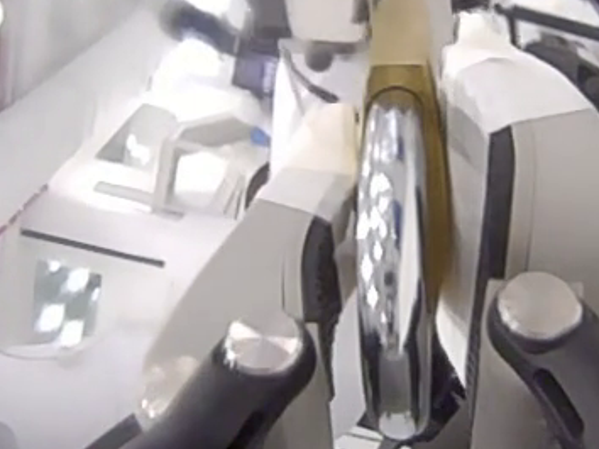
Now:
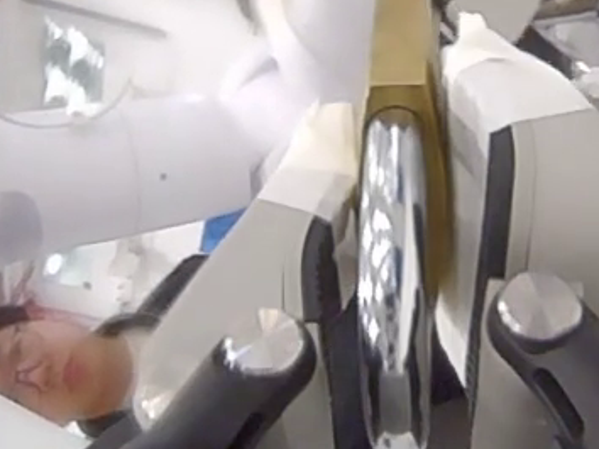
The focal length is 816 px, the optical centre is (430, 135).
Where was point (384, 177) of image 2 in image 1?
moved
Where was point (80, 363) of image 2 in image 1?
out of view
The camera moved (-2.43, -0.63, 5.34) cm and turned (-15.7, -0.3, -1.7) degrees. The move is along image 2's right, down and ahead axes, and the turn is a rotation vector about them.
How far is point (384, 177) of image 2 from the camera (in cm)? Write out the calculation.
In image 1: it moved, so can't triangulate
Depth by eye: about 10.2 cm
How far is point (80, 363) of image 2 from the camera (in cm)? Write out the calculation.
In image 1: out of view, so can't triangulate
Depth by eye: about 111.1 cm
